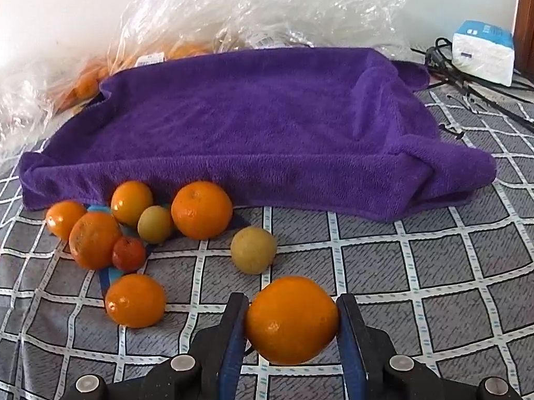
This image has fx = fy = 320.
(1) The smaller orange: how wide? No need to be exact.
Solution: Around 3 cm.
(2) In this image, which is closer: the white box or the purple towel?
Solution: The purple towel.
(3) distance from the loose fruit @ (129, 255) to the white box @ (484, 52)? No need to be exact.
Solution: Around 45 cm.
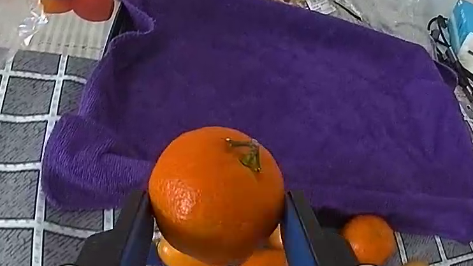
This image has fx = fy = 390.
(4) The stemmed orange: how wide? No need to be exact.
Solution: Around 4 cm.
